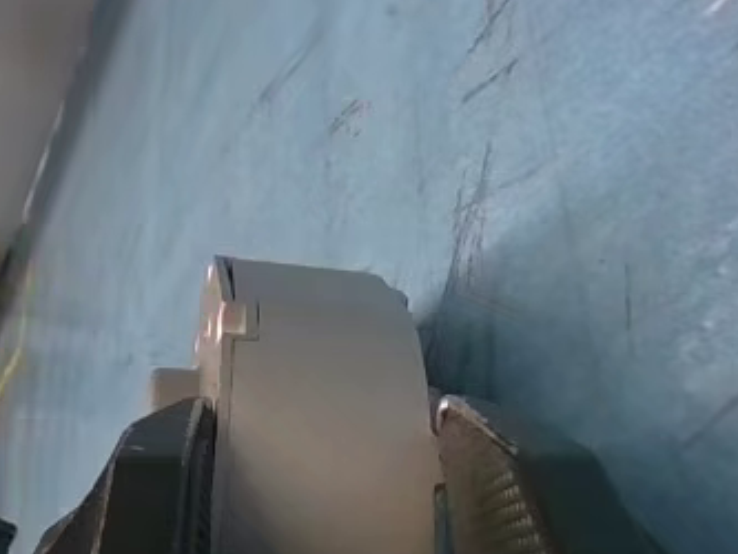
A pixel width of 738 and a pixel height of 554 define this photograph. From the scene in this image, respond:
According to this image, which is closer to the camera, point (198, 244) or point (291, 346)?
point (291, 346)

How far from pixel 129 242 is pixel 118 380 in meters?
0.07

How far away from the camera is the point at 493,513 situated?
0.275 feet

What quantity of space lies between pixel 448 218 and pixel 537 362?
4.1 centimetres

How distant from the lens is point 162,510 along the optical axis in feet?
0.23

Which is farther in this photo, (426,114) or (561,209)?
(426,114)

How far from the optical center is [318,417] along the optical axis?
0.10 metres

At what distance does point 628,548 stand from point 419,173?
0.12 m

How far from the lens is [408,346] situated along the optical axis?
11.1cm

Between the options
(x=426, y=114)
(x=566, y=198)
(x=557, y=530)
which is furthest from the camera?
(x=426, y=114)

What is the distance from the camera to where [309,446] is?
9.6cm

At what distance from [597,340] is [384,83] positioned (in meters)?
0.10

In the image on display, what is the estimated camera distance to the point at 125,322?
394mm

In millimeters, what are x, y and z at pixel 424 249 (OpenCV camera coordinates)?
(10, -5, 176)

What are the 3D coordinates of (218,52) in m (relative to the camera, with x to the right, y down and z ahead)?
(-0.059, -0.088, 0.343)

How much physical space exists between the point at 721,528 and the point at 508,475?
0.04 meters

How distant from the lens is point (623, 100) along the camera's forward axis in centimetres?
13.6

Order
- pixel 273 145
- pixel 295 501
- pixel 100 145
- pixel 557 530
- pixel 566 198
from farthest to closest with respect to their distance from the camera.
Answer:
pixel 100 145
pixel 273 145
pixel 566 198
pixel 295 501
pixel 557 530

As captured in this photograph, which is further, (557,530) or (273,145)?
(273,145)

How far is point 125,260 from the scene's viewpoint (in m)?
0.42

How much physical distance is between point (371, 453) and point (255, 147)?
196mm

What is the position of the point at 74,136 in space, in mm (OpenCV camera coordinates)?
(-231, -111, 670)

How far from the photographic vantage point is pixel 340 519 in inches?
3.70
